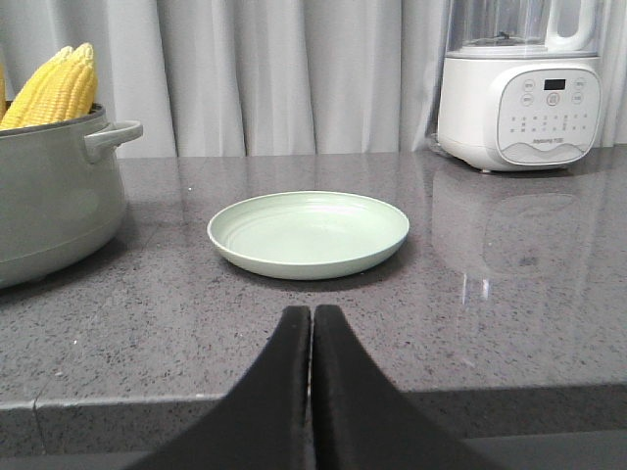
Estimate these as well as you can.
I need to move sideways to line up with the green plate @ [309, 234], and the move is 5 millimeters left.
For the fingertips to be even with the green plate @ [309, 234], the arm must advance 362 millimeters.
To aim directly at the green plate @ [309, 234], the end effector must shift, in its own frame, down.
